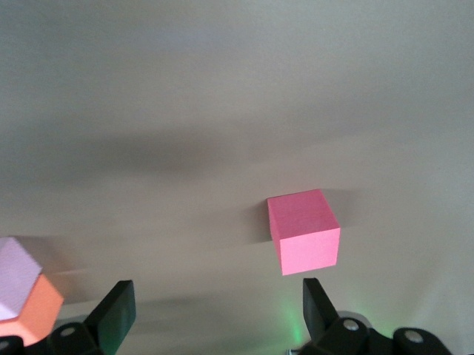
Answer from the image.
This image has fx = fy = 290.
(1) Relative to my fingertips, how far to the side is the pink block at x=305, y=228?
Solution: Right: 0.076 m
(2) What is the remaining forward travel for the fingers to reach the orange block at x=33, y=325?
Solution: Approx. 0.139 m
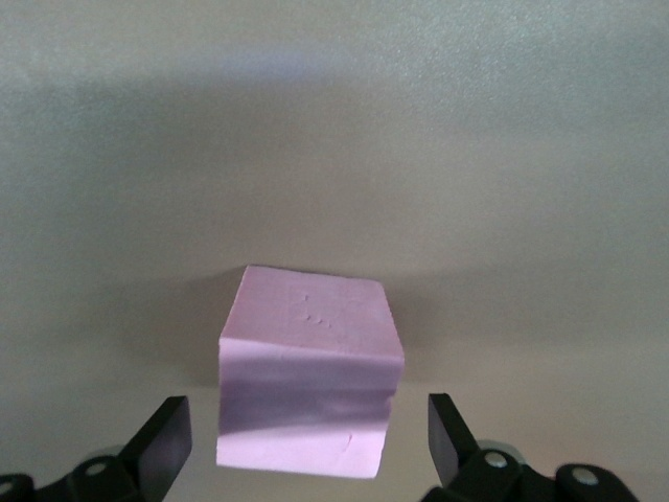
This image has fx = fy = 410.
(3) Relative to my fingertips, how far to the side is the block at x=312, y=356?
Solution: Right: 0.002 m
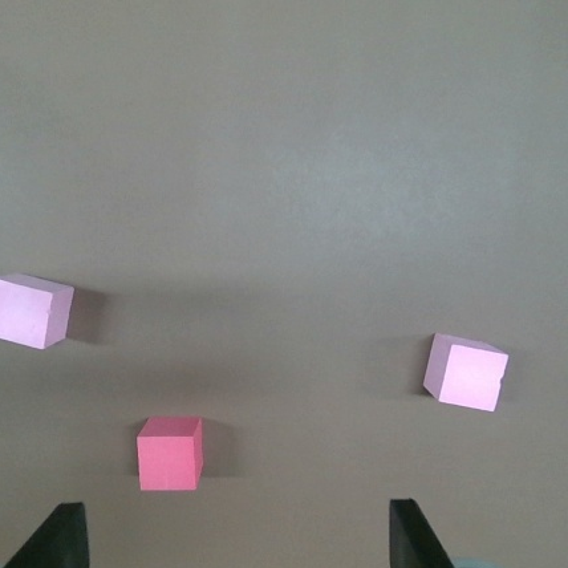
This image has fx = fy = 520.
(4) Relative to my fingertips, how far to the side is the pink block at x=27, y=312?
Solution: Left: 0.231 m
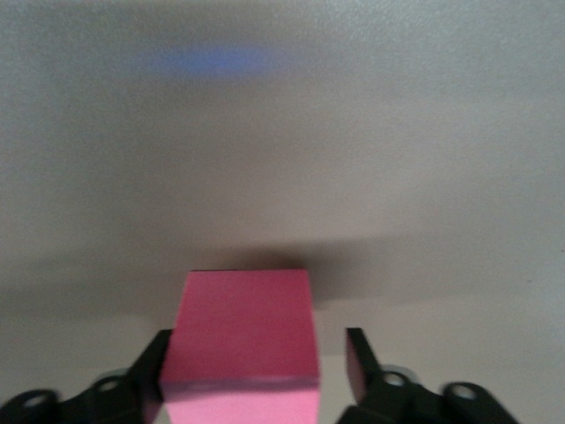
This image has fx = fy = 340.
(5) Relative to my fingertips, how far to the side is the pink block at x=240, y=364?
Solution: Left: 0.006 m
